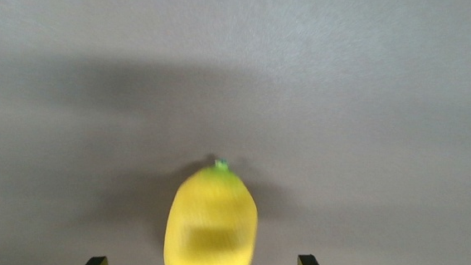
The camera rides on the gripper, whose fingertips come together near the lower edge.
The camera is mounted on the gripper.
Prompt: What forward advance puts the fingertips level with the lemon @ (x=211, y=233)? Answer in a sentence.
Response: The axial distance from the jaws to the lemon @ (x=211, y=233) is 2.2 cm.

Prompt: What left/right and up/down correction puts the lemon @ (x=211, y=233) dead ahead of the jaws? Answer in a sentence.
Response: To center the lemon @ (x=211, y=233) on the tool axis, the gripper moves 0.3 cm right and 0.5 cm up.

